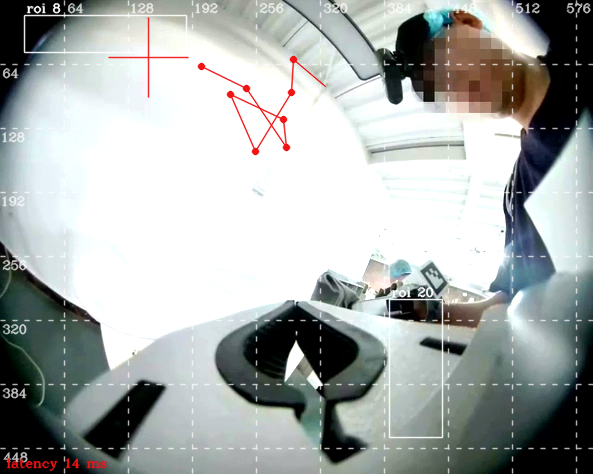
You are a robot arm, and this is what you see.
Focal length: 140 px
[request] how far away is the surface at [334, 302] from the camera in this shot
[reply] The distance from the camera to the surface at [334, 302] is 20.6 centimetres.
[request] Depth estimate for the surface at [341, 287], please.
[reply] The surface at [341, 287] sits 20.9 centimetres from the camera.
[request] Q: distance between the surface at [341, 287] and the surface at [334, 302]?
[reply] The 3D distance between the surface at [341, 287] and the surface at [334, 302] comes to 2.6 centimetres.
